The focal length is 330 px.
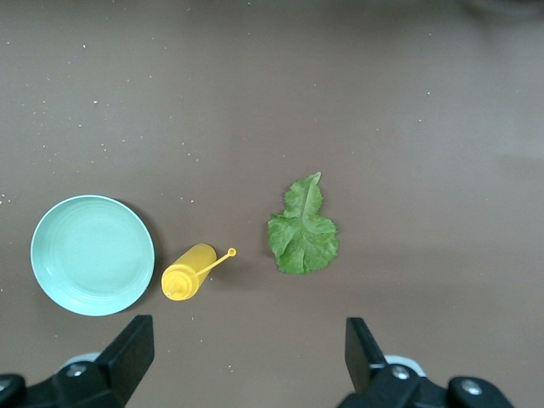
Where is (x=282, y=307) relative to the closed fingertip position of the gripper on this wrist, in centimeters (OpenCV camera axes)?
(2.4, 11.2, 39.2)

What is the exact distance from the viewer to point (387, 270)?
549 millimetres

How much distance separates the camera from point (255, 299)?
555 millimetres

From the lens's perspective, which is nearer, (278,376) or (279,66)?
(279,66)

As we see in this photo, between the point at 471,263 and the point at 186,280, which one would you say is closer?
the point at 186,280

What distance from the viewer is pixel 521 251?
0.545m

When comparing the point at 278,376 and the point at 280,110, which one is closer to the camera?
the point at 280,110

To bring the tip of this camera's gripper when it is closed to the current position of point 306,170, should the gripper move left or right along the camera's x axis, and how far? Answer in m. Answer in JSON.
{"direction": "right", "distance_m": 0.062}

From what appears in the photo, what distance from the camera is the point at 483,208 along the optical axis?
53.9 cm

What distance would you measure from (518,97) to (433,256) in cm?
28.9

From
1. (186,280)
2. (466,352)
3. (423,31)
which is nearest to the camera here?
(186,280)

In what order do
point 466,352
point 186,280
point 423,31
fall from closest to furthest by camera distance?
point 186,280
point 423,31
point 466,352

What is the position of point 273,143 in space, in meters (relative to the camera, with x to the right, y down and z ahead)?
(-0.002, -0.101, 0.532)

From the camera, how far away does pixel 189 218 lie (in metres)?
0.543

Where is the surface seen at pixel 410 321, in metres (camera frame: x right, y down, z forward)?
(0.230, 0.198, 0.556)

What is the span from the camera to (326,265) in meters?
0.543

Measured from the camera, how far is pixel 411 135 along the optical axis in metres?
0.529

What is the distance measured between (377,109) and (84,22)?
48.6 centimetres

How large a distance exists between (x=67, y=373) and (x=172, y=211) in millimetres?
454

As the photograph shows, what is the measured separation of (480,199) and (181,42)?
547 millimetres

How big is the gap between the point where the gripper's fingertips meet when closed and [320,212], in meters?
0.391

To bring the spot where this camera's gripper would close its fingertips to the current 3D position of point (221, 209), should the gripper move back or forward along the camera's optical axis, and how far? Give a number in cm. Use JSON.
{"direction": "forward", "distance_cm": 37.8}

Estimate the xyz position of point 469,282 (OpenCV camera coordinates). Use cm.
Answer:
(32.8, 13.0, 55.0)

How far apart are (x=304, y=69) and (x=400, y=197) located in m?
0.259

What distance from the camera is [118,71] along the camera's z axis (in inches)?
20.58

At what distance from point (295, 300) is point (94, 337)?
1.153 feet

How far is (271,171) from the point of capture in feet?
1.760
